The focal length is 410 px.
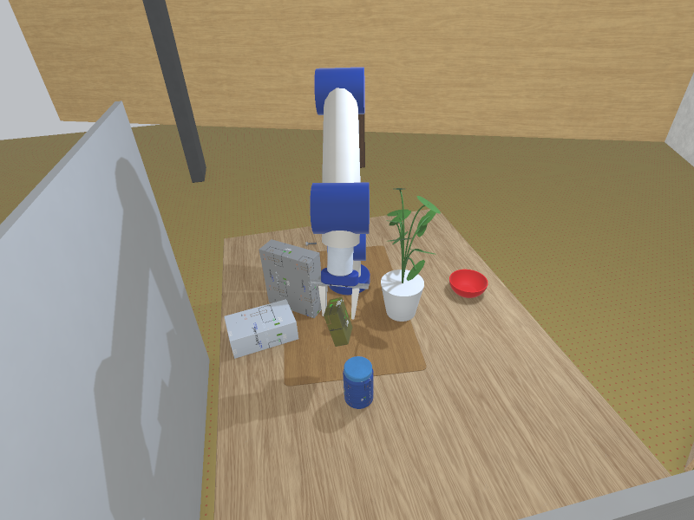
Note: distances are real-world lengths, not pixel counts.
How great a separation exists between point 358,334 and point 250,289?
39.9cm

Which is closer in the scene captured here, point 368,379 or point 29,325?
point 29,325

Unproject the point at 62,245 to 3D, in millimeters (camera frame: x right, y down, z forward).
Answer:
(-527, -27, 762)

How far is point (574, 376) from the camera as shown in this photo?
987 millimetres

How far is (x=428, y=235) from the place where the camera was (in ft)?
5.018

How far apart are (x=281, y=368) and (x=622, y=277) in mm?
2124

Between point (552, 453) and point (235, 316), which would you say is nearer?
point (552, 453)

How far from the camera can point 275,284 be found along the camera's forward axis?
1.183m

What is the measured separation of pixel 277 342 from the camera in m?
1.094

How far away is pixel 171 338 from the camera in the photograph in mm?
1355

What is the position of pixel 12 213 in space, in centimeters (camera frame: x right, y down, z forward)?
(-53.4, -7.4, 65.6)

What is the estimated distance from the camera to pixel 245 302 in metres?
1.254

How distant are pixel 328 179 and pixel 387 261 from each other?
0.631 metres

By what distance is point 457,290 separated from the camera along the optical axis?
120.4 centimetres

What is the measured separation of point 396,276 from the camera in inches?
45.50

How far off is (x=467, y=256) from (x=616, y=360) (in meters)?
0.999

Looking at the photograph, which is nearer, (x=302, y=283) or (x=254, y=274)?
(x=302, y=283)
